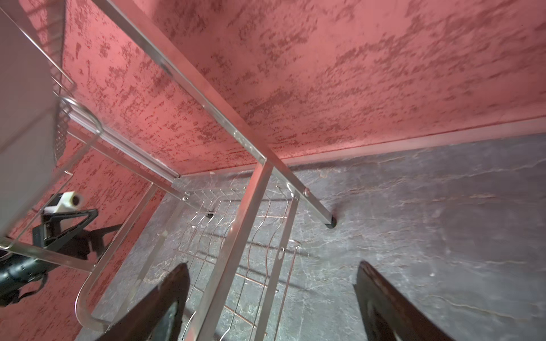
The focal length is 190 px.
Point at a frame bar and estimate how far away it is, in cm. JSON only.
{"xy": [213, 300], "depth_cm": 12.7}
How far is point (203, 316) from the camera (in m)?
0.12
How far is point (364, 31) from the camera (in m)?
0.20
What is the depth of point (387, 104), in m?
0.25
